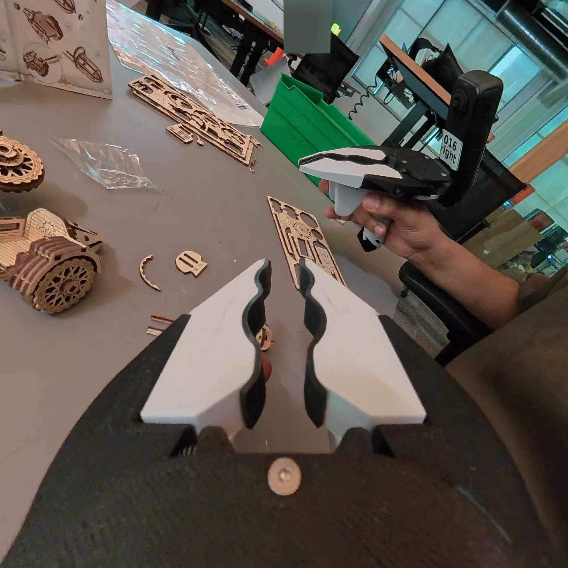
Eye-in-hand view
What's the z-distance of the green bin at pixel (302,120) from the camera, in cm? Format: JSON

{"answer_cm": 50.7}

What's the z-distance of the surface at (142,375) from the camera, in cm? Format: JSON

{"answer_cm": 7.4}

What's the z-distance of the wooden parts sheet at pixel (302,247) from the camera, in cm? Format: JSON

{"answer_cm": 36.5}

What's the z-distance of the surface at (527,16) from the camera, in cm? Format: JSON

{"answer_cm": 416.9}

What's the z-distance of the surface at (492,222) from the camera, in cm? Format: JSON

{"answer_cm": 355.5}

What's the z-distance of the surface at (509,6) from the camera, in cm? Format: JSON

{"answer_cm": 430.7}

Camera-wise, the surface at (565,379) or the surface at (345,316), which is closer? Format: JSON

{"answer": "surface at (345,316)"}

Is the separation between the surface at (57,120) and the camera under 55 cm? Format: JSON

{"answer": true}

